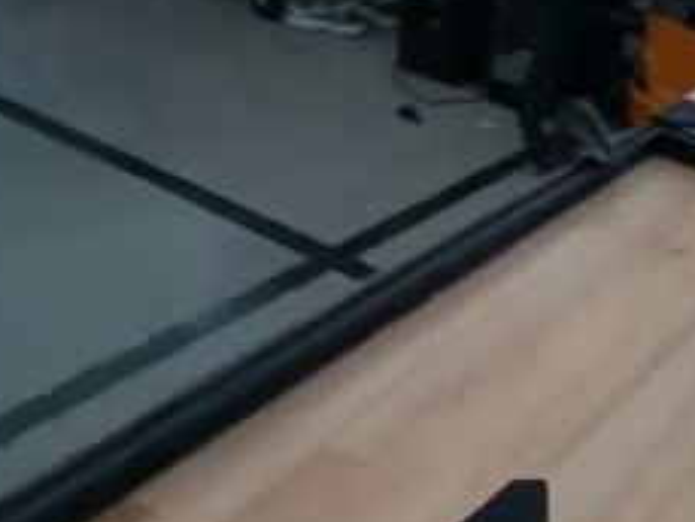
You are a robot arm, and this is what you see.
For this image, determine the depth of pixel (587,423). 18.6 inches, roughly.
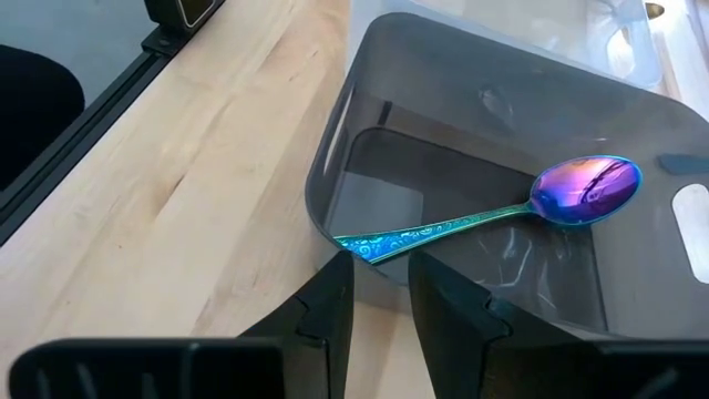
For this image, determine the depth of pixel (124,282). 6.9 inches, roughly.
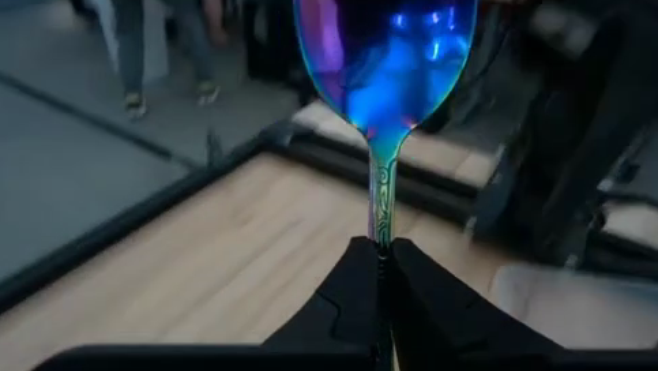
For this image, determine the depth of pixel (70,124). 98.6 inches, roughly.
